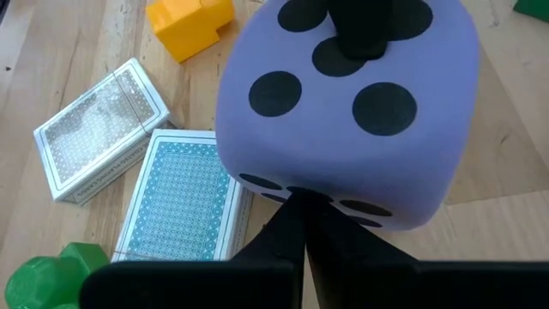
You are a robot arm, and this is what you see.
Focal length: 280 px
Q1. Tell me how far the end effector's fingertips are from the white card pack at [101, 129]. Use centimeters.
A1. 15.0 centimeters.

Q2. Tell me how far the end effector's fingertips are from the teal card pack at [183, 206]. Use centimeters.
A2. 7.1 centimeters.

